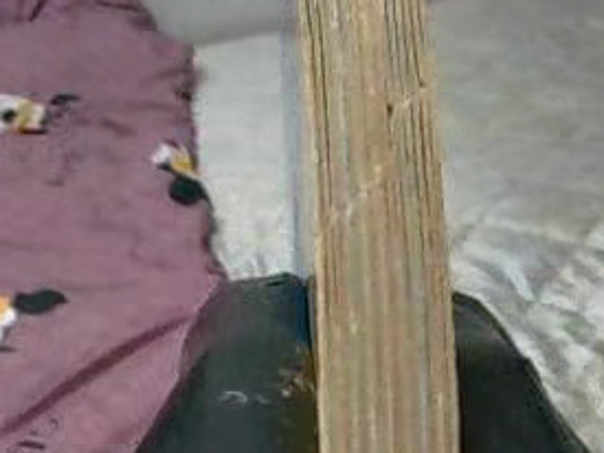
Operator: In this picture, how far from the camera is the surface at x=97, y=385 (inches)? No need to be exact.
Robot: 27 in
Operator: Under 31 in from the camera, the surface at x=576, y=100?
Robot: no
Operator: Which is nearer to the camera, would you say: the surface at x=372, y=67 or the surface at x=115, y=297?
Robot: the surface at x=372, y=67
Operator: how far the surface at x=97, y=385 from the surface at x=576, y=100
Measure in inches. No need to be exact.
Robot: 27 in
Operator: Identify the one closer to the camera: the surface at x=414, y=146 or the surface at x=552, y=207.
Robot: the surface at x=414, y=146
